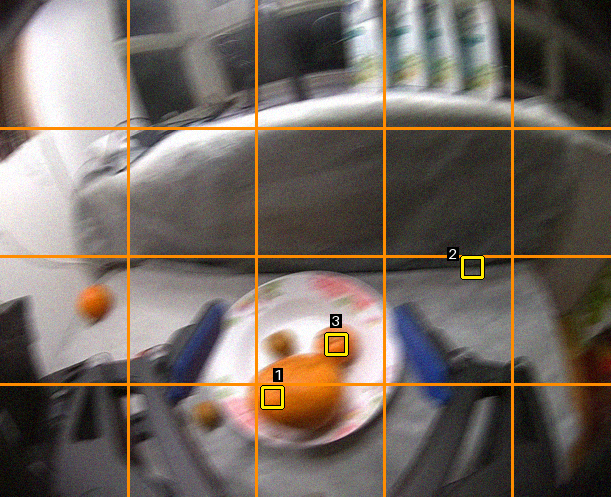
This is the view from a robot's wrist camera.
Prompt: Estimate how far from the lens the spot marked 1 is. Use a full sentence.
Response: The estimated depth of the spot marked 1 from the camera is 132 mm.

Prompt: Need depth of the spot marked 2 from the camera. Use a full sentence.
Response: In this image, the depth of the spot marked 2 is roughly 241 mm.

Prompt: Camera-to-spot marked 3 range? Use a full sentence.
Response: The camera is separated from the spot marked 3 by 190 mm.

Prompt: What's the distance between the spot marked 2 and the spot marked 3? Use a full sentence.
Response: In the real scene, the spot marked 2 and the spot marked 3 are separated by 197 mm, point to point.

